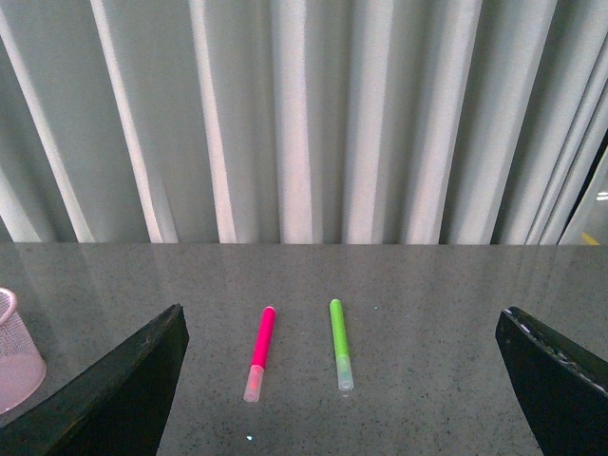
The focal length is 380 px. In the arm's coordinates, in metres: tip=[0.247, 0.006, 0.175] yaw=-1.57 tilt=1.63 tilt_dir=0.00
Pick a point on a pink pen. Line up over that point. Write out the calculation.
Pink pen: pixel (264, 334)
Where the gripper would land: below the image
Offset right in the image ≈ -0.064 m
Offset up in the image ≈ 0.273 m
Image right, in the arm's axes = (cos(yaw), sin(yaw)) = (cos(-1.57), sin(-1.57)) = (0.001, -1.000)
Image up, in the arm's axes = (-sin(yaw), cos(yaw)) = (1.000, 0.001)
Move = offset right × image right + offset up × image up = -0.064 × (0.001, -1.000) + 0.273 × (1.000, 0.001) = (0.273, 0.064) m
New position = tip + move = (0.247, 0.006) + (0.273, 0.064) = (0.520, 0.070) m
Length of the move = √(0.273² + 0.064²) = 0.280 m
Lined up to begin with (within 0.02 m)? 0.280 ≥ 0.02, so no
